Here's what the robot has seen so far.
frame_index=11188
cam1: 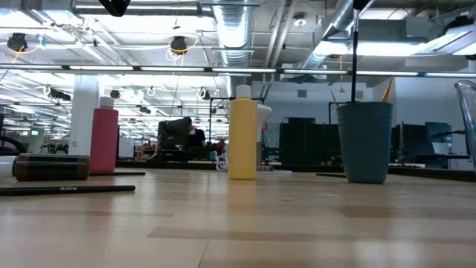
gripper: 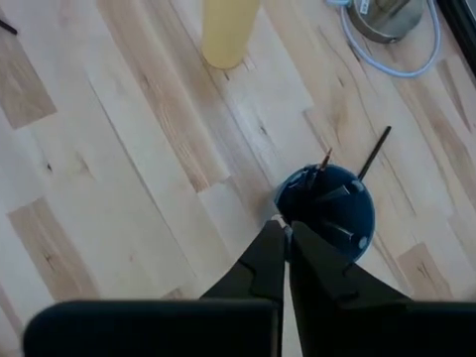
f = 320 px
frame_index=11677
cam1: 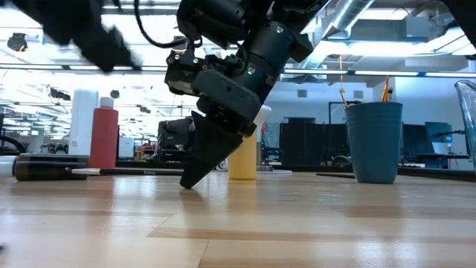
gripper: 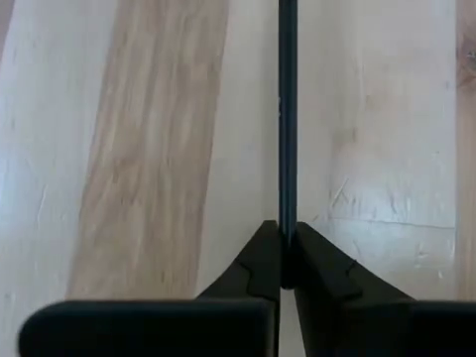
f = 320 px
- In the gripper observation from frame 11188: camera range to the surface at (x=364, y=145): 0.39m
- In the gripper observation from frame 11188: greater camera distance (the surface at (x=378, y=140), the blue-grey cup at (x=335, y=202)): The surface at (x=378, y=140)
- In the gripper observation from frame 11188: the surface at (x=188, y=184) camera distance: 0.36m
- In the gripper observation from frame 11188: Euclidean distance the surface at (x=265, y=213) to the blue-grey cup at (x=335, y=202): 0.11m
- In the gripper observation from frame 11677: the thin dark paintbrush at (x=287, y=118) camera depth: 0.12m
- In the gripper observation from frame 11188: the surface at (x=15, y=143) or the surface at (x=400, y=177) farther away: The surface at (x=400, y=177)
